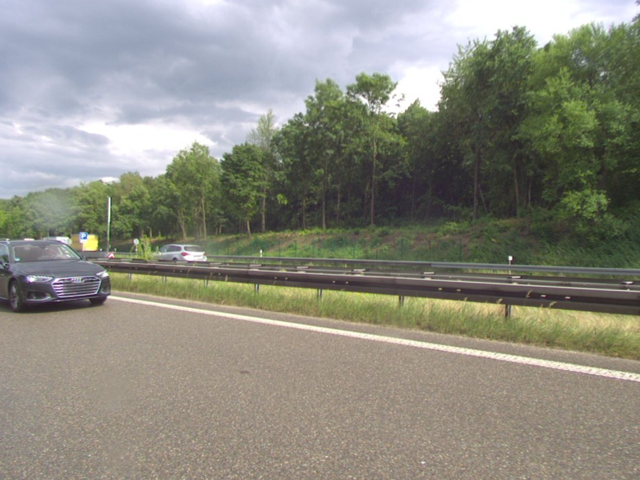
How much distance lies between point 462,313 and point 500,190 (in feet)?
137

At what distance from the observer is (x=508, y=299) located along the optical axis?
7583 mm

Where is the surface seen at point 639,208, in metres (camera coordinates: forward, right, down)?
(30.78, 19.18, -1.84)

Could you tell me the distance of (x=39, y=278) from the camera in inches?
460

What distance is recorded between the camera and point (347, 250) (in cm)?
4399

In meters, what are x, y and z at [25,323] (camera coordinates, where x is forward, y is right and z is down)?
(9.66, -5.25, 1.44)

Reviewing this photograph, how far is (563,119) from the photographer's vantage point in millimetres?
29965

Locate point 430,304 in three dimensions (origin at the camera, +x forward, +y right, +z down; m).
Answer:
(8.46, 1.79, 1.01)

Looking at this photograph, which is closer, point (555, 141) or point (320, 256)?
point (555, 141)

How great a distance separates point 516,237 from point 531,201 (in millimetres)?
6912

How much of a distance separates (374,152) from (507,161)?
17126mm

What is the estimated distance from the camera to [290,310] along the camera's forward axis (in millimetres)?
10118

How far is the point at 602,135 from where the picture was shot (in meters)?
28.8

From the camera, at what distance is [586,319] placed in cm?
810

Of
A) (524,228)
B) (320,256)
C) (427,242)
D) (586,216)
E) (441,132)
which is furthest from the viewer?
(441,132)

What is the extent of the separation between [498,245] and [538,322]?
97.0ft

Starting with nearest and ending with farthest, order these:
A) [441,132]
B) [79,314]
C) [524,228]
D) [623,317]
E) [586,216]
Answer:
1. [623,317]
2. [79,314]
3. [586,216]
4. [524,228]
5. [441,132]

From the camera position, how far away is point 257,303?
1088cm

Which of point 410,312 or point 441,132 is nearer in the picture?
point 410,312

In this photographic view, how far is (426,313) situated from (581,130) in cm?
2396

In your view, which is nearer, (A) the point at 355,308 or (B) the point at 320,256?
(A) the point at 355,308

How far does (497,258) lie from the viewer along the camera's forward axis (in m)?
33.3

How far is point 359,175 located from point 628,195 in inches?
1510
